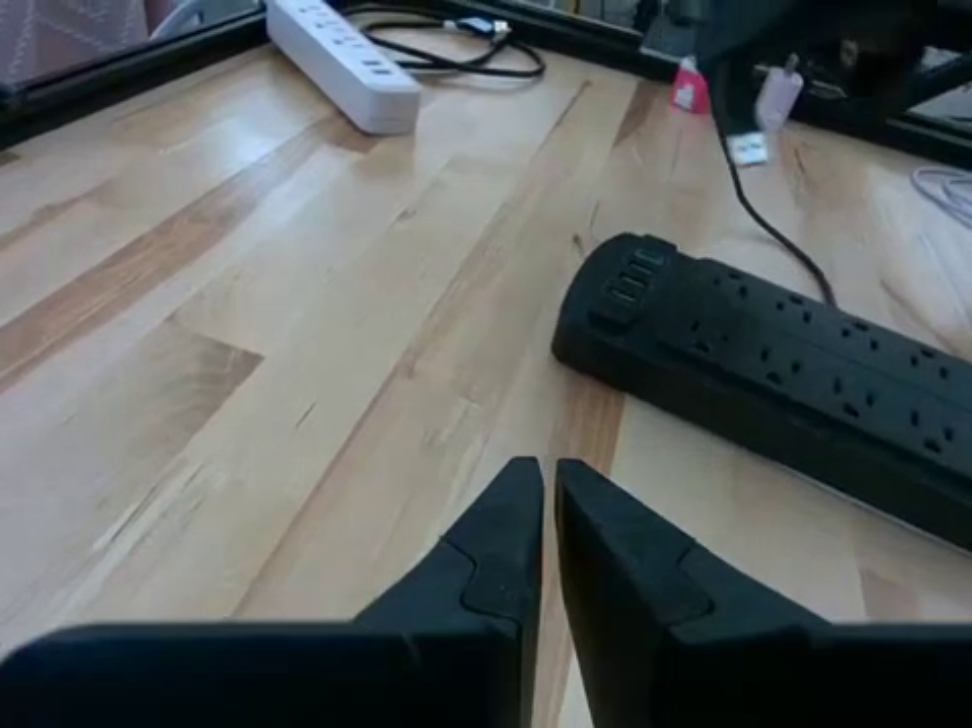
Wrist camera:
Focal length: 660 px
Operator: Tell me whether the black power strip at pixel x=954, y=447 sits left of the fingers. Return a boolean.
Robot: False
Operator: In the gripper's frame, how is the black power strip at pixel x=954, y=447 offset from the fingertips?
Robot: Right 17.2 centimeters, down 6.0 centimeters and forward 13.4 centimeters
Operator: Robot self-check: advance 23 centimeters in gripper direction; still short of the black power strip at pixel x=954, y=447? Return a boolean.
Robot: False
